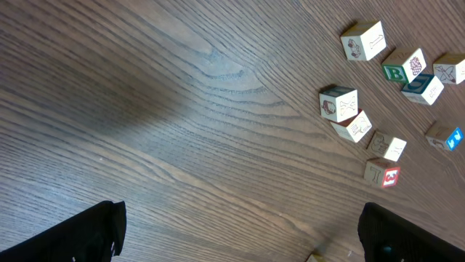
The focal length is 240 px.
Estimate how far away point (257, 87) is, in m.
0.251
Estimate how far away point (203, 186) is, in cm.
26.7
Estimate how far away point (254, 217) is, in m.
0.308
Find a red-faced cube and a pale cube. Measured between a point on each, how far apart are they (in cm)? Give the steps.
Red-faced cube: at (381, 170), depth ≈ 32.9 cm
Pale cube: at (404, 64), depth ≈ 27.5 cm
Gap in the image plane ≈ 13.4 cm
Depth gap = 32.9 - 27.5 = 5.4 cm
Distance = √(gap in the image plane² + depth gap²) = √(13.4² + 5.4²) = 14.4 cm
